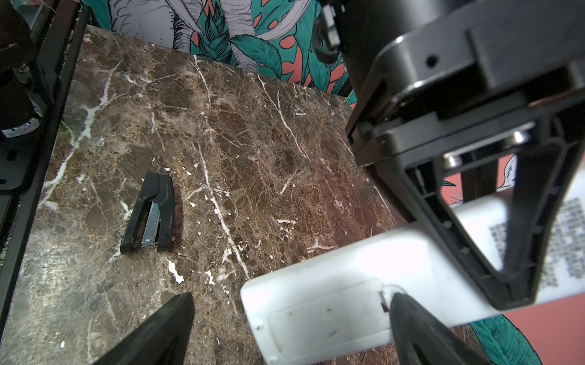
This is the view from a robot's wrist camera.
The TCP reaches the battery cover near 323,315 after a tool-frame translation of 1.8 centimetres to the right, 1.1 centimetres down and 0.3 centimetres forward.
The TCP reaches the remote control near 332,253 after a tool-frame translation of 2.4 centimetres to the right, 0.9 centimetres up and 2.2 centimetres forward.
